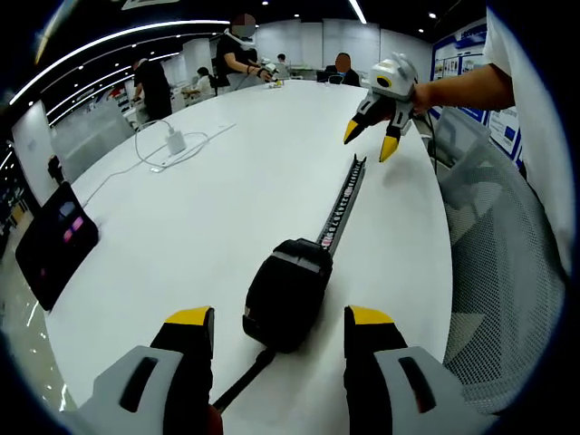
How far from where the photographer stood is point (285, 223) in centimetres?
25.5

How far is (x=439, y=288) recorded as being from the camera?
0.17 metres

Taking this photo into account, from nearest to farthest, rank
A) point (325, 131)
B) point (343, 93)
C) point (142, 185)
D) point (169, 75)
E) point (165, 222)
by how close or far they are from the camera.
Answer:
point (165, 222) < point (142, 185) < point (325, 131) < point (343, 93) < point (169, 75)

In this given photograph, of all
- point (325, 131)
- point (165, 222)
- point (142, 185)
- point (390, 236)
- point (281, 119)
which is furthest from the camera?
point (281, 119)

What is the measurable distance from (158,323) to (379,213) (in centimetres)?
32.8

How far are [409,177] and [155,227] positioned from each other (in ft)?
1.58

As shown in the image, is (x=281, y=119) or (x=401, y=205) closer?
(x=401, y=205)

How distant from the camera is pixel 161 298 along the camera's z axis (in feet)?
0.59

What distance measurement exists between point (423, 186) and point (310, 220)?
263mm

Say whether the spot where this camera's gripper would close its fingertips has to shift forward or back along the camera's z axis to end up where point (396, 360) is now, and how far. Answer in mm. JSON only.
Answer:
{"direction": "back", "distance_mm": 65}

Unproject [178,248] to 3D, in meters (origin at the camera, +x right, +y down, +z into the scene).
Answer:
(-0.144, 0.038, 0.229)

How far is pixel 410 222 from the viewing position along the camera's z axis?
25.0 cm

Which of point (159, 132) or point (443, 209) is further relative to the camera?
point (159, 132)

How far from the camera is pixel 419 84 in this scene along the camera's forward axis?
0.23m

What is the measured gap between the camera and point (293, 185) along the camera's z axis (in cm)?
31.1

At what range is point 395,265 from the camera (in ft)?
0.67

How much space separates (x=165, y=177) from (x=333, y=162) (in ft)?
1.18

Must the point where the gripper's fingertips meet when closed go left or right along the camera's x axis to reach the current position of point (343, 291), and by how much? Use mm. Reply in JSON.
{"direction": "right", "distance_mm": 59}

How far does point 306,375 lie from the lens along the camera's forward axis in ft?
0.43

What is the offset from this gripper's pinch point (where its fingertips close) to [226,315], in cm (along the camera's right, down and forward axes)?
(-6.3, 3.9, 5.8)

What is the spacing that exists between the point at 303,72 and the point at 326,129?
18.223 ft

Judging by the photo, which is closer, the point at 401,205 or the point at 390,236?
the point at 390,236

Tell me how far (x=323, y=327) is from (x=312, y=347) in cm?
2.3

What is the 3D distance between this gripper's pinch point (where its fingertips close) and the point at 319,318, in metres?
0.07

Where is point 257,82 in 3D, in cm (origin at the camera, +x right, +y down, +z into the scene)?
(-23.2, -119.2, 133.1)

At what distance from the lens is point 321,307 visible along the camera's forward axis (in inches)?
7.04

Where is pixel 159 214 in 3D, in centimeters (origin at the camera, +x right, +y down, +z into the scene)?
(-21.2, -1.0, 27.5)
